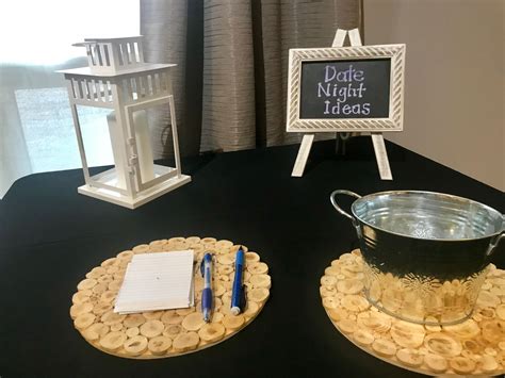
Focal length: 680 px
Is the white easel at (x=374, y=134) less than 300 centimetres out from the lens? Yep.
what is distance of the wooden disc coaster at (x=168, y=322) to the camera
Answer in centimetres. Approximately 91.3 centimetres.
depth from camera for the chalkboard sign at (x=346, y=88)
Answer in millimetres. Approximately 1364 millimetres.
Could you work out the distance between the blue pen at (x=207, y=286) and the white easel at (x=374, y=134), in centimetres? Approximately 56.8 centimetres.
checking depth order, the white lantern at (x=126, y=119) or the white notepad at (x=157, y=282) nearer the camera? The white notepad.
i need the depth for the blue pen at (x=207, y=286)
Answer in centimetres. Approximately 96.4 centimetres.
